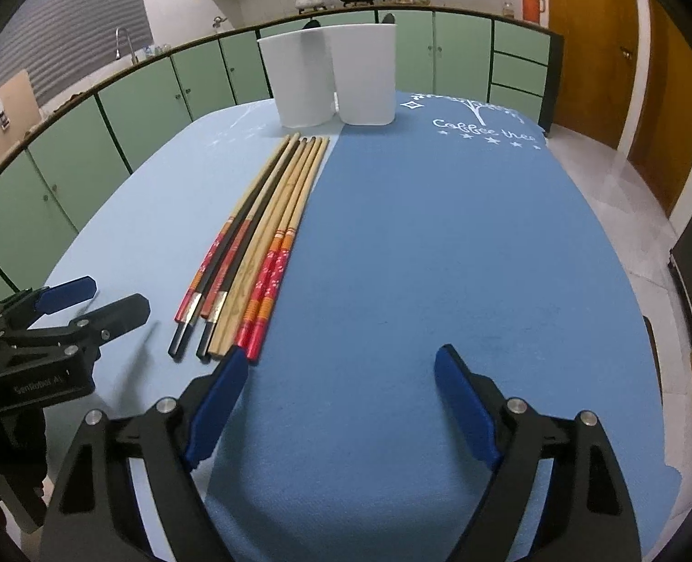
Give me the range from the camera to pixel (x=417, y=482).
Answer:
9cm
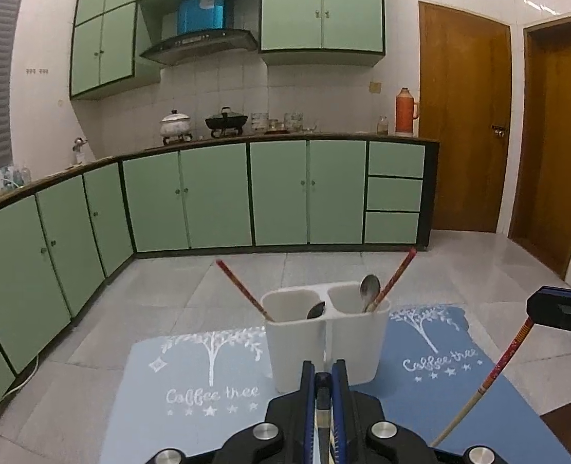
Give me the range from the camera to pixel (x=245, y=420).
Answer:
33cm
